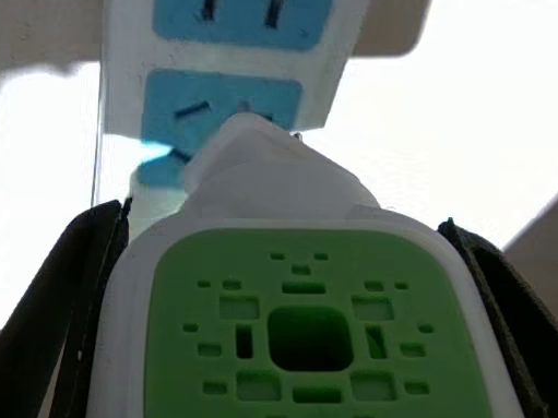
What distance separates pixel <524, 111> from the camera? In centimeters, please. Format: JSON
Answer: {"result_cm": 22.8}
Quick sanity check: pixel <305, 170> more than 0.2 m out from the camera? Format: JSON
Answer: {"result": false}
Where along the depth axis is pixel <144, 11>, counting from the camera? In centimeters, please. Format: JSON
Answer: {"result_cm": 15.6}
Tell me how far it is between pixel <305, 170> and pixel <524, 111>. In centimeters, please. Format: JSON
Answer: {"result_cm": 14.0}
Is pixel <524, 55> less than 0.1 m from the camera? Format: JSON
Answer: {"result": false}
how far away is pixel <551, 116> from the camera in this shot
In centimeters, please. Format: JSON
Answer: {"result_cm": 23.0}
